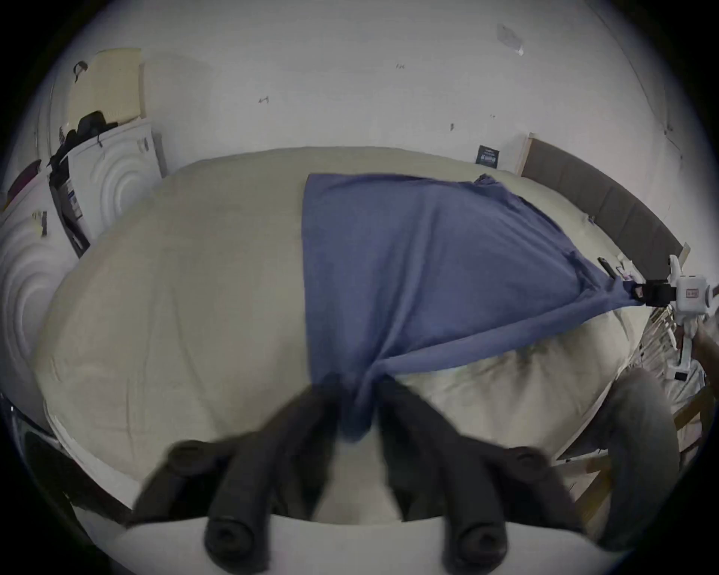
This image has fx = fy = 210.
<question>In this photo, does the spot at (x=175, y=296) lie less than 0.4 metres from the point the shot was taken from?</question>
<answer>yep</answer>
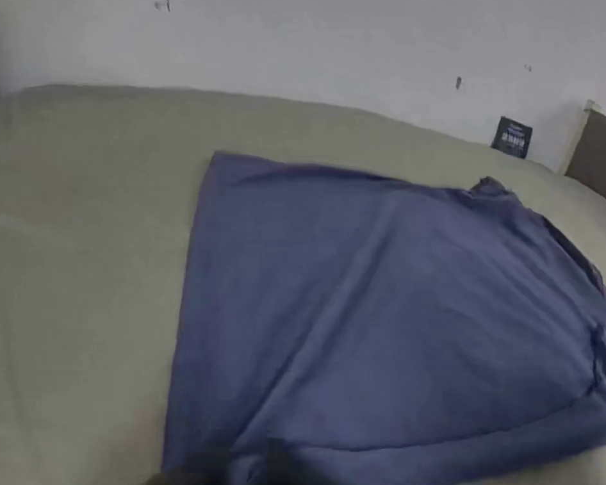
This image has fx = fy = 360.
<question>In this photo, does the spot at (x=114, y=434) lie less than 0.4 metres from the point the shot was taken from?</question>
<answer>yep</answer>
